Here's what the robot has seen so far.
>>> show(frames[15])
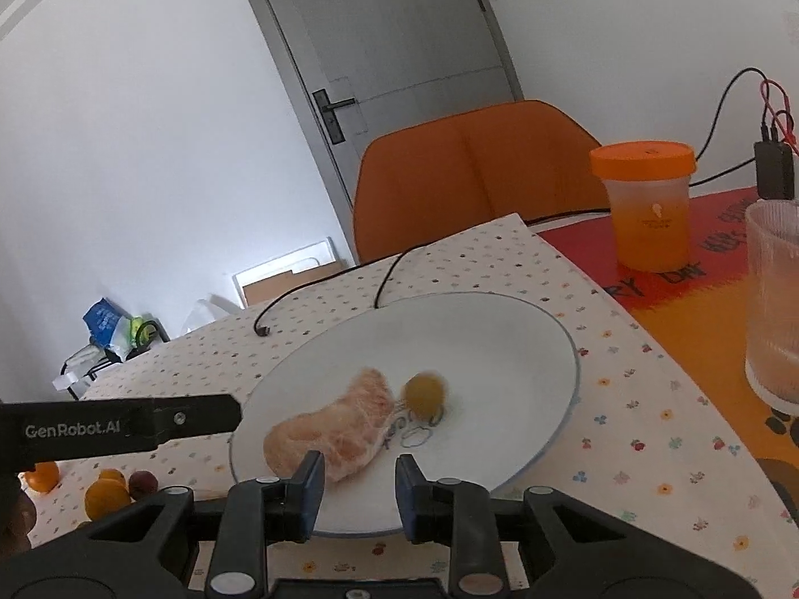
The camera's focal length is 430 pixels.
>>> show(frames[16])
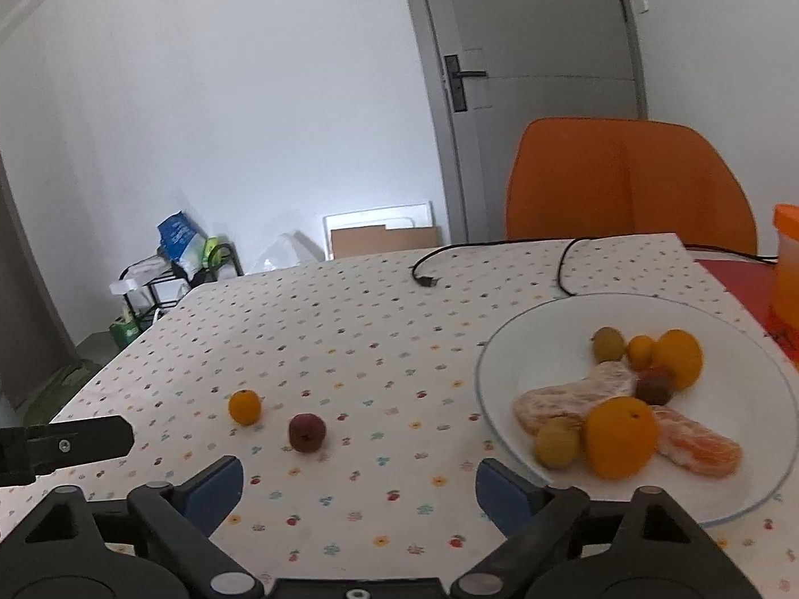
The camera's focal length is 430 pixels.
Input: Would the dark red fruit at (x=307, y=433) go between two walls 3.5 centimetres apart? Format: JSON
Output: {"estimate": true}
